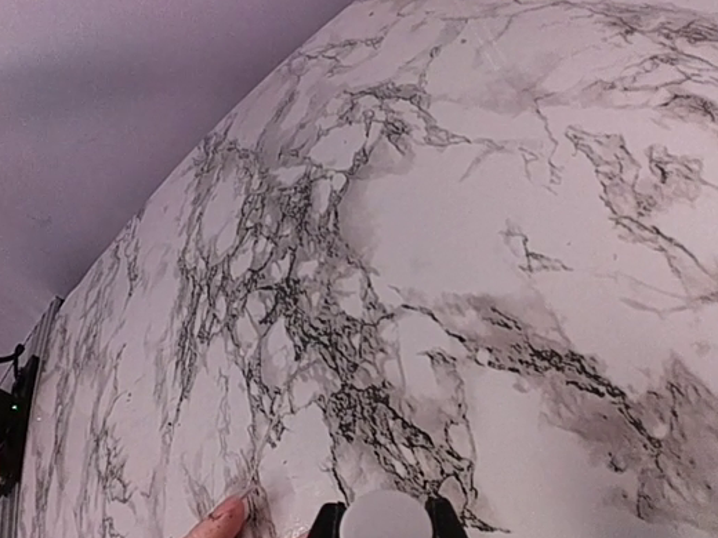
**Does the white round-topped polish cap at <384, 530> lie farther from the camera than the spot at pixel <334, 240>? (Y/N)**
N

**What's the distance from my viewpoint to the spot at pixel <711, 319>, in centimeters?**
It's 11.4 cm away.

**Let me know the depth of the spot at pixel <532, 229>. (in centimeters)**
17.5 cm or so.

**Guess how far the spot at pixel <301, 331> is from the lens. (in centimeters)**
Approximately 22.6 cm.

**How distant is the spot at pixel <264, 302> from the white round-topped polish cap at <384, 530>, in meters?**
~0.193 m

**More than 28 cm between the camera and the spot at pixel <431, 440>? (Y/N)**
N

